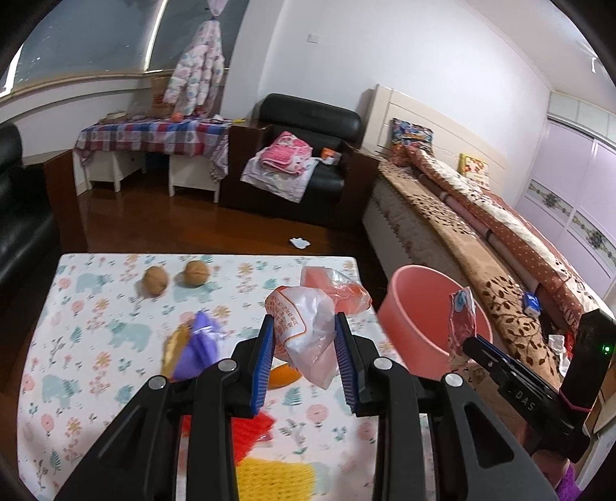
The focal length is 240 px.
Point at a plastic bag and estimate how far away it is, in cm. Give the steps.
Position in the image: (302, 312)
Endpoints: (298, 286), (302, 375)
Size in the image = √((302 - 298)² + (375 - 286)²) = 89 px
Real size ≈ 4.7 cm
Distance from the camera = focal length · real size / size in the image = 240 · 4.7 / 89 = 12.7 cm
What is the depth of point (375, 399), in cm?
6.5
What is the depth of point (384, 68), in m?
1.442
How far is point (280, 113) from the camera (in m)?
1.543
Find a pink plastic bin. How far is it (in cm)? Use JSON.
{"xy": [415, 308], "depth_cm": 45.8}
